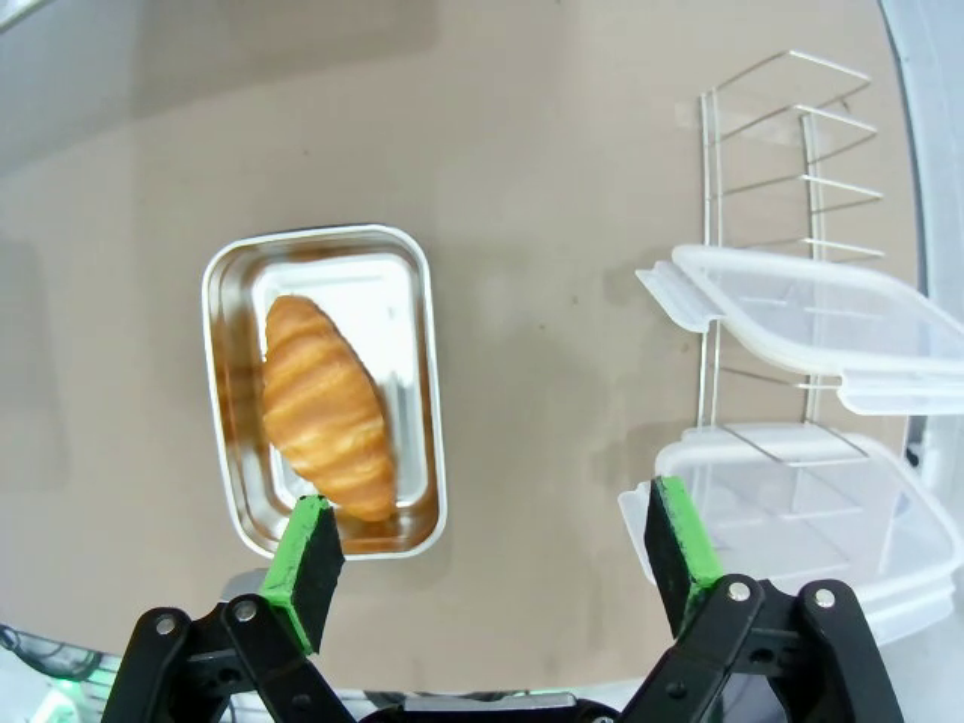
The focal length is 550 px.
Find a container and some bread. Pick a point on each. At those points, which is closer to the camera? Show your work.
Container: pixel (363, 271), depth ≈ 32.6 cm
Bread: pixel (326, 425), depth ≈ 29.6 cm
Compare the depths: 29.6 < 32.6
Answer: bread
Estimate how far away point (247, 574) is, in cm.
34.5
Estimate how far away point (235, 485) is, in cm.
29.2
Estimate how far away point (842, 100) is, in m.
0.325
